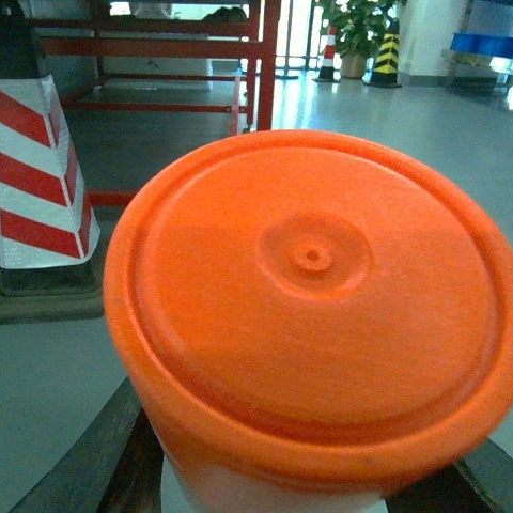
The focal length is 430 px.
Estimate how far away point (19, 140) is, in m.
0.903
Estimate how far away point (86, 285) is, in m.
1.054
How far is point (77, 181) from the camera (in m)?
1.041
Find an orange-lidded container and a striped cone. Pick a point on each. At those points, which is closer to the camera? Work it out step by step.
Orange-lidded container: at (320, 309), depth ≈ 6.3 cm
Striped cone: at (42, 280), depth ≈ 103.1 cm
Compare the depths: 6.3 < 103.1
Closer: orange-lidded container
